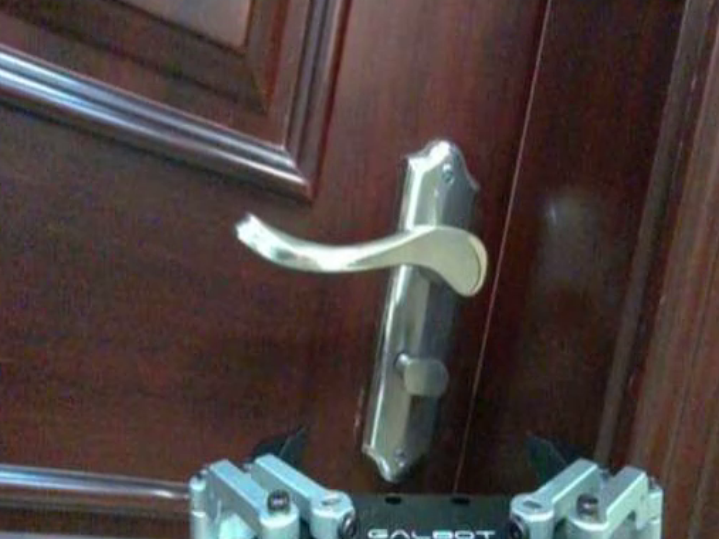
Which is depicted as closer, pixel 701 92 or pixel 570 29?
pixel 701 92

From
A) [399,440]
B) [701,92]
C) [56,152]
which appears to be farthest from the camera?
[399,440]

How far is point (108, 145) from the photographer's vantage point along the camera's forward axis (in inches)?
9.38

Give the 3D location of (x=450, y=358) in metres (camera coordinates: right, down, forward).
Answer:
(0.056, 0.041, 0.278)

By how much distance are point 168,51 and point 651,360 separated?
250mm

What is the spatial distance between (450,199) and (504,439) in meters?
0.110

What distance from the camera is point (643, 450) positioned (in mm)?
185

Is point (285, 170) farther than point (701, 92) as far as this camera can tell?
Yes

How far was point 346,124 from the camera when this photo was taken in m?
0.261

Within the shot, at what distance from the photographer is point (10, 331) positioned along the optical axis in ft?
0.769

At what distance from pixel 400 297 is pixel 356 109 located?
0.271 feet

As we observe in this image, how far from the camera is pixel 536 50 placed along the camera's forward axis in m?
0.283

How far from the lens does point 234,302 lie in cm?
25.6

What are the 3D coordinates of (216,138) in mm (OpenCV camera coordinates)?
(-75, -52, 251)

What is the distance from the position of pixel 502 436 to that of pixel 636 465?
0.086 metres

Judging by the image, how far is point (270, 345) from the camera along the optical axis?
10.27 inches

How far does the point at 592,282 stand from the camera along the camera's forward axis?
21.4 centimetres

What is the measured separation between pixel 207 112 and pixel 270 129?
0.105 ft

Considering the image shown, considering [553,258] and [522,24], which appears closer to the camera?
[553,258]

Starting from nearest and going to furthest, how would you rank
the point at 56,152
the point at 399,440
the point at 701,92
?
the point at 701,92, the point at 56,152, the point at 399,440

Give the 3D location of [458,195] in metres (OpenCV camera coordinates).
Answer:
(0.059, -0.033, 0.271)

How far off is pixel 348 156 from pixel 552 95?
4.80 inches

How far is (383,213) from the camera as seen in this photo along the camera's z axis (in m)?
0.270
